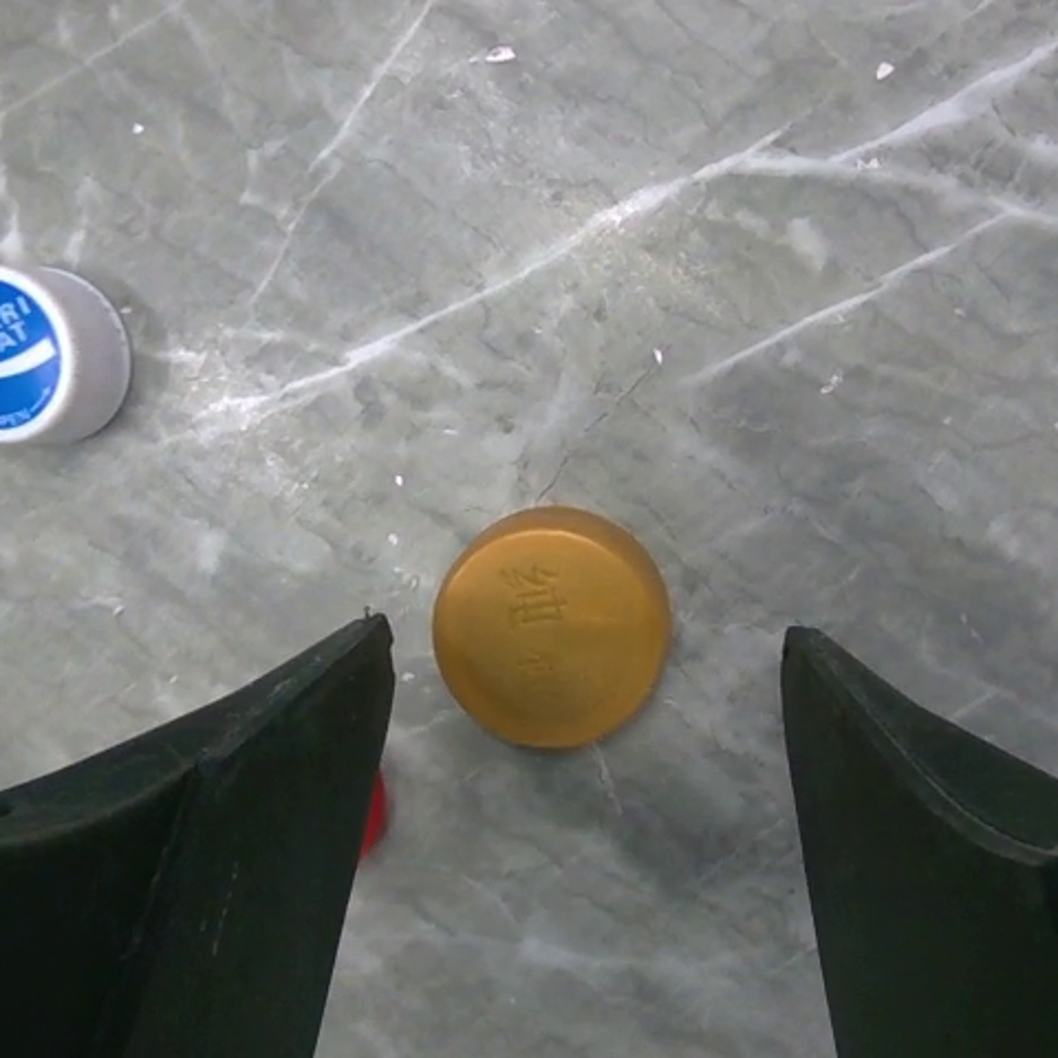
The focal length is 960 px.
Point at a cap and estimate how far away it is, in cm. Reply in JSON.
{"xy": [20, 340], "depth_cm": 15.5}
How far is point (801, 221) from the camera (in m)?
0.16
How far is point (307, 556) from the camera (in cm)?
17.3
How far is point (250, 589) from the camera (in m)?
0.17
